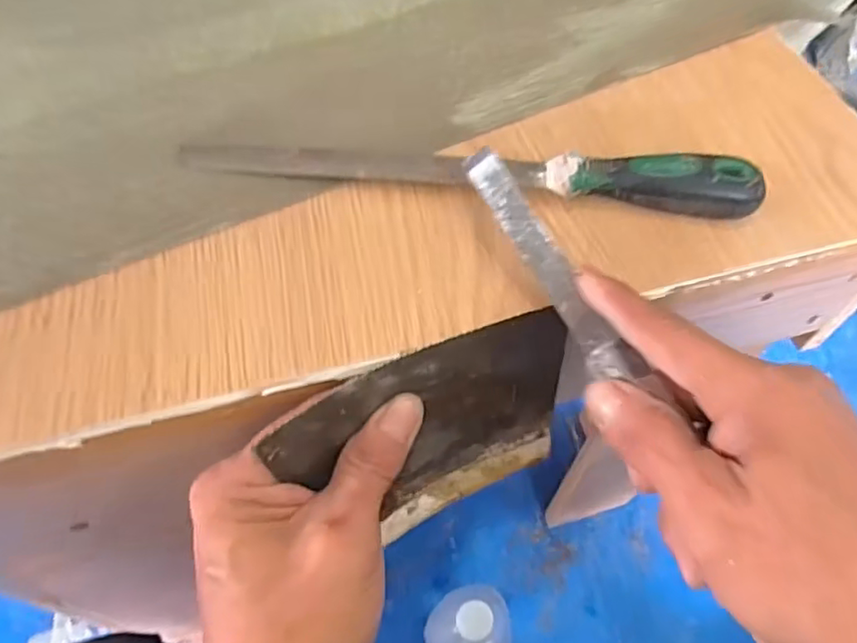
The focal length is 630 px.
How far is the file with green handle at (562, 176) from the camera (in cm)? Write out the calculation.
Endpoints: (188, 165), (761, 176)
True size ≈ 30.2 cm
Apparent size = √((761 − 188)² + (176 − 165)²) = 573 px
Distance = focal length × true size / apparent size = 630 × 30.2 / 573 = 33.2 cm
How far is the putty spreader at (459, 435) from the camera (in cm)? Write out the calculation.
Endpoints: (281, 482), (565, 325)
True size ≈ 15.5 cm
Apparent size = √((565 − 281)² + (482 − 325)²) = 325 px
Distance = focal length × true size / apparent size = 630 × 15.5 / 325 = 30.0 cm
